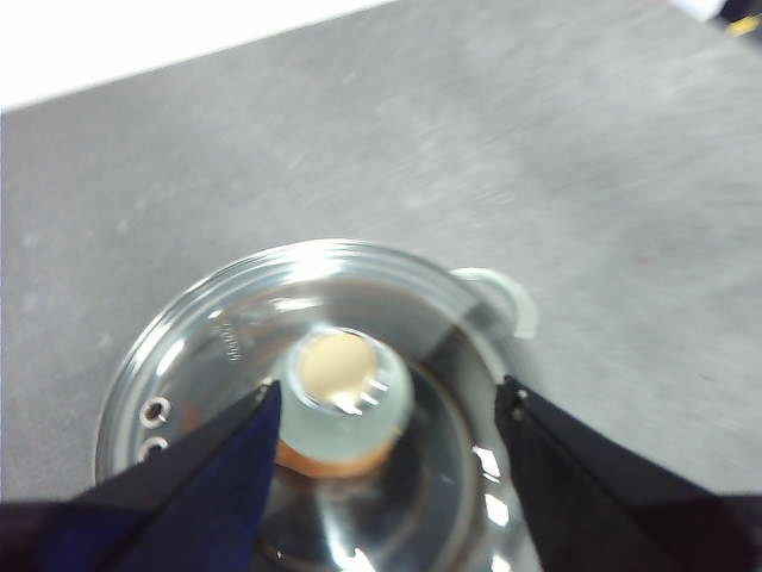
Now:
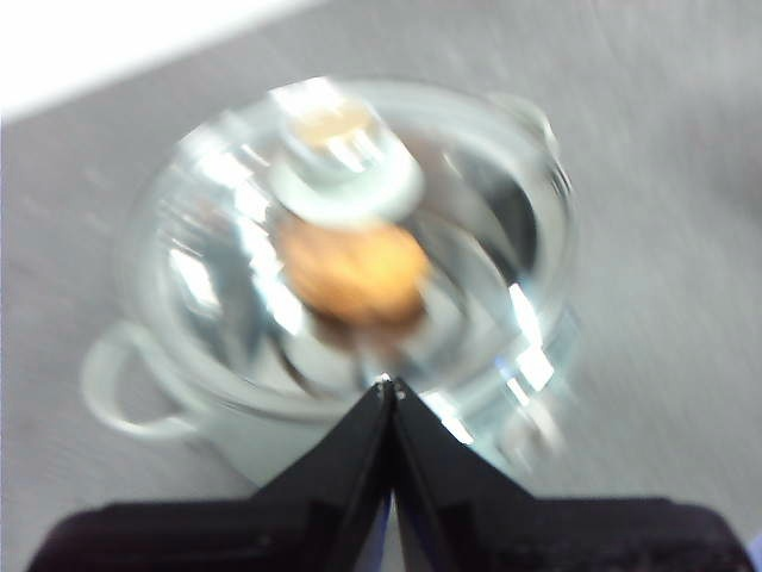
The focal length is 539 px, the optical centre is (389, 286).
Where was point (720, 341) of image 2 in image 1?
hidden
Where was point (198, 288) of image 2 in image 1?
hidden
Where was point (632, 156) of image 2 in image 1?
[581, 275]
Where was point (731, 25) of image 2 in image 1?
[677, 133]
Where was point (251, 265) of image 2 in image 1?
hidden
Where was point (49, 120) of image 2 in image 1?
out of view
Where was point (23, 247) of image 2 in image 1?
out of view
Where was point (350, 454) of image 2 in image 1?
on the gripper
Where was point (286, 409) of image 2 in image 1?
out of view
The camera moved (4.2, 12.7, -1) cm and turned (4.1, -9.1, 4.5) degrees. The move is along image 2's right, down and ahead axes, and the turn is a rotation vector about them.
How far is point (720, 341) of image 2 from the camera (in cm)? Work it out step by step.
Same point in image 1: hidden, so can't triangulate
Depth ~ 37.4 cm
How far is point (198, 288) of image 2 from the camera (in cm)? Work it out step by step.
Same point in image 1: hidden, so can't triangulate
Depth ~ 30.3 cm
